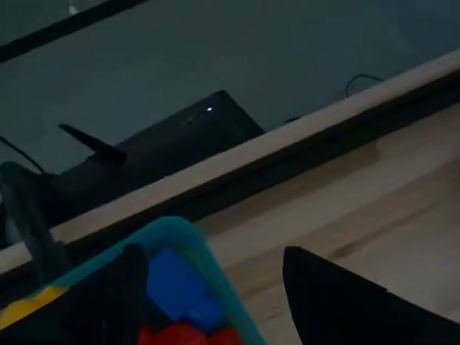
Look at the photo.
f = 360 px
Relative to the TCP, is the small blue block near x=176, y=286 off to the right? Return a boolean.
False
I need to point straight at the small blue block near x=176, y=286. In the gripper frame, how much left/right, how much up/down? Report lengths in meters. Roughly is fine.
Left 0.02 m; down 0.07 m
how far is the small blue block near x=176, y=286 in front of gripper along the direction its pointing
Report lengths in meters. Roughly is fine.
0.10 m
